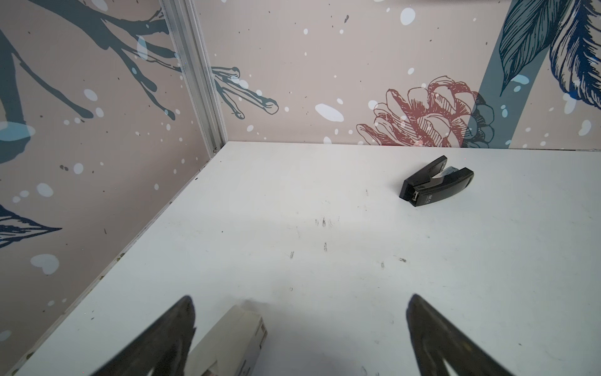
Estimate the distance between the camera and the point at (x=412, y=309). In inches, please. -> around 3.5 inches
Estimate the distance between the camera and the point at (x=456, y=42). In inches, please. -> around 14.4 inches
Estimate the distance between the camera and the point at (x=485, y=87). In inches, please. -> around 15.5 inches
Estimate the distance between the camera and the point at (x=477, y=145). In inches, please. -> around 17.4 inches
